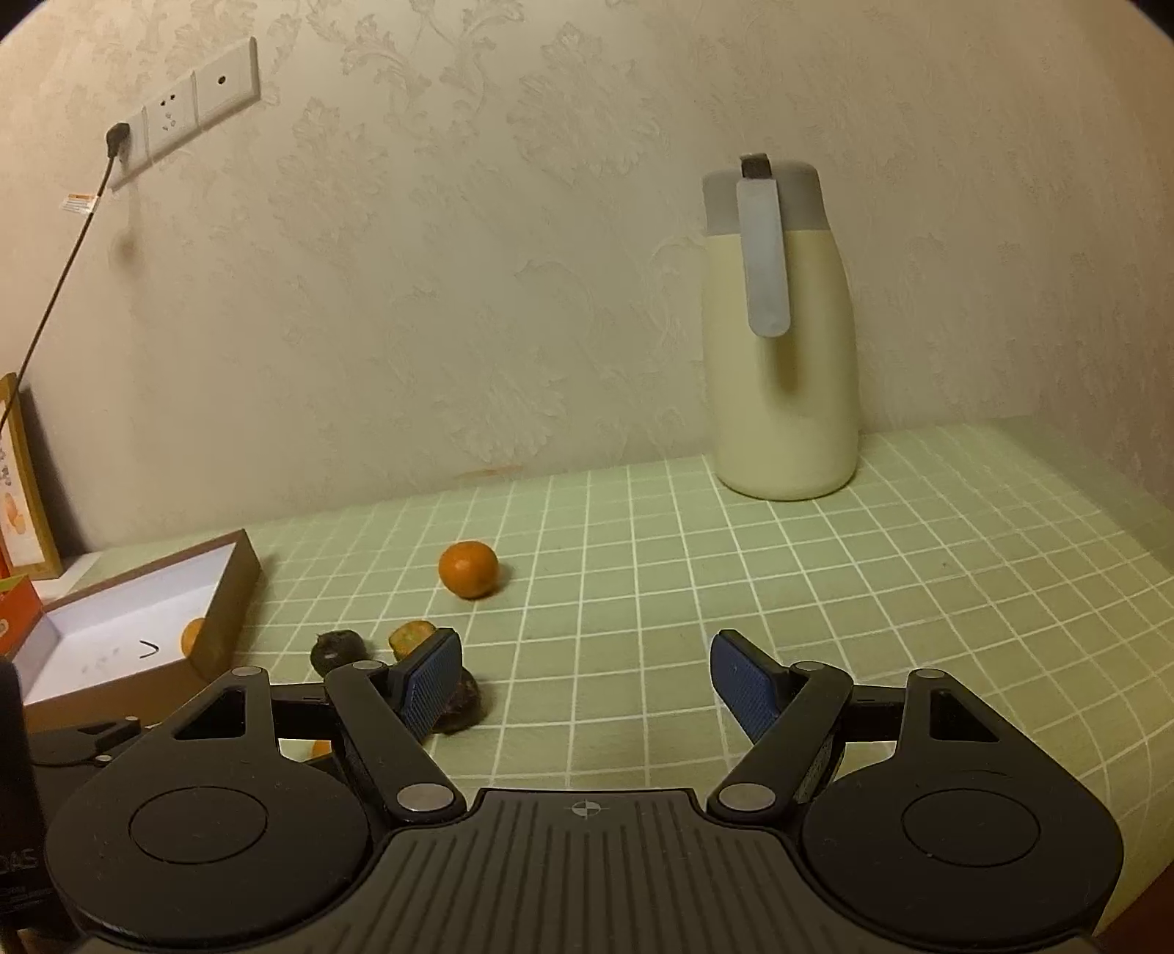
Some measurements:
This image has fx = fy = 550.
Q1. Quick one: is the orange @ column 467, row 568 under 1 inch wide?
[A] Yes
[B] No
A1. [B]

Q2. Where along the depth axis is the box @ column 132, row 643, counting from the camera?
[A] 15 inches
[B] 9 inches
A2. [A]

